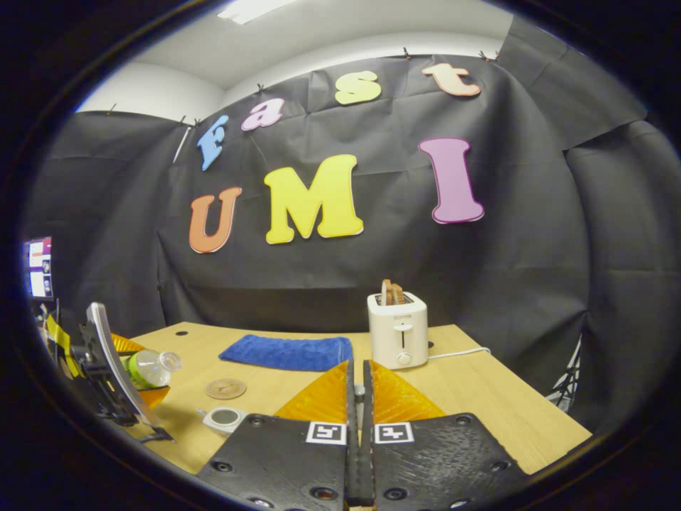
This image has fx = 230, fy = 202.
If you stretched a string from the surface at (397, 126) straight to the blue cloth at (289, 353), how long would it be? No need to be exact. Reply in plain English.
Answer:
From the surface at (397, 126) to the blue cloth at (289, 353) it is 857 millimetres.
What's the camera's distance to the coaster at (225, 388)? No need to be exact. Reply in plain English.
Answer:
The coaster at (225, 388) sits 353 millimetres from the camera.
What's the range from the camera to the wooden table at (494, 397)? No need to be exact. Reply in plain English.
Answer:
The distance from the camera to the wooden table at (494, 397) is 236 millimetres.
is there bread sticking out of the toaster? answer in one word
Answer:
yes
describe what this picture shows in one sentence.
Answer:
a fisheye view past a black gripper with orange fingers shows a white toaster, a folded blue cloth, a round brown coaster and a bottle, with colourful letters spelling "fast umi" on a black curtain behind.
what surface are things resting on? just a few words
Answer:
a light wooden table
